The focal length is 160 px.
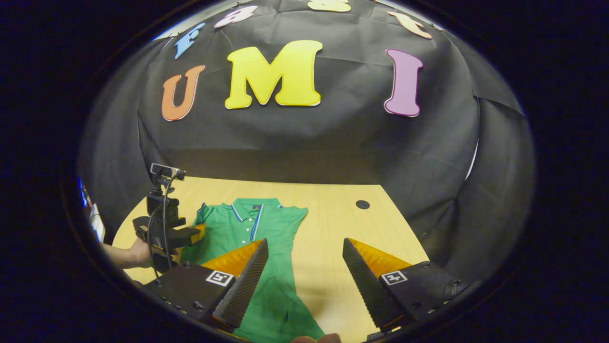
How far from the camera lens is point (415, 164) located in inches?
20.63

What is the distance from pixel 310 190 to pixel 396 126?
1.441 feet

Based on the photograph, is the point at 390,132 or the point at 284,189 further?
the point at 284,189

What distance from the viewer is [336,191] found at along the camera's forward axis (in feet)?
1.982

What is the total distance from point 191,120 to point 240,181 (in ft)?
1.263

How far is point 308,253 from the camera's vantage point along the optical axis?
0.344m

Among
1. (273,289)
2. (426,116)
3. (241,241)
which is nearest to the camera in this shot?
(273,289)

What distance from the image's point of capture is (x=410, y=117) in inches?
16.86

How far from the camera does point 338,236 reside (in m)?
0.401

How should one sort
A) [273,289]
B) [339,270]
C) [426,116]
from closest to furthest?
[273,289], [339,270], [426,116]

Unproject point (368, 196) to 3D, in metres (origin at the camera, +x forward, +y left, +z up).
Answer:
(0.576, -0.257, -0.097)

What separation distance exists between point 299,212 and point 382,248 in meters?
0.292

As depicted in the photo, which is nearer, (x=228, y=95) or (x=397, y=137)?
(x=228, y=95)

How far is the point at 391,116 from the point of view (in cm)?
43.5

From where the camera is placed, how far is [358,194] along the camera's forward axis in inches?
23.08

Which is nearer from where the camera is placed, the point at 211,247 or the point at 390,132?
the point at 211,247

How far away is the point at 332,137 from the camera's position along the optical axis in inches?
19.78

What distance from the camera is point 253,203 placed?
501 mm

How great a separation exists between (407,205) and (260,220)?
634mm

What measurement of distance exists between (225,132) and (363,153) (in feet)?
1.733

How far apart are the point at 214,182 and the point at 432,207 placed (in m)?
1.034

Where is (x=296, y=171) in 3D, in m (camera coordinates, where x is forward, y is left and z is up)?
(0.601, 0.034, 0.019)

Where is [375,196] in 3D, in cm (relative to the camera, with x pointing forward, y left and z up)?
(57.5, -29.0, -9.8)
